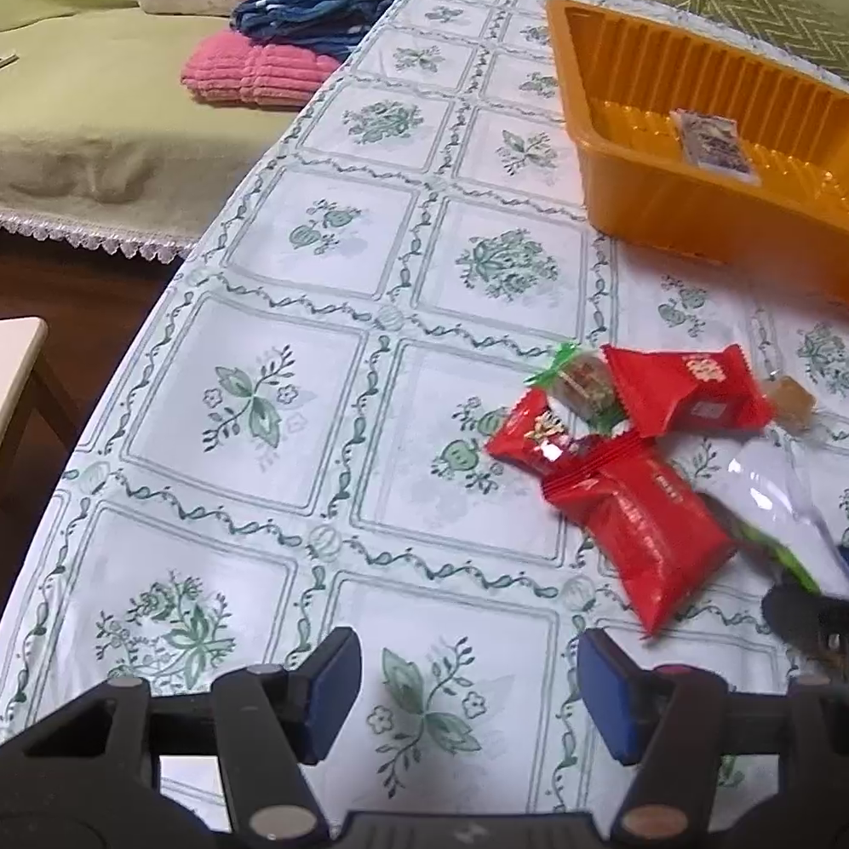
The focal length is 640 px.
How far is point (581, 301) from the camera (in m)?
0.28
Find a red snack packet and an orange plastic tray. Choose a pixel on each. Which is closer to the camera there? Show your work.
Red snack packet: at (636, 507), depth ≈ 20.3 cm
Orange plastic tray: at (834, 169), depth ≈ 38.9 cm
Compare the depths: 20.3 < 38.9
Answer: red snack packet
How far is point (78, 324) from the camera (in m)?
1.13
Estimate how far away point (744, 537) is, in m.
0.23
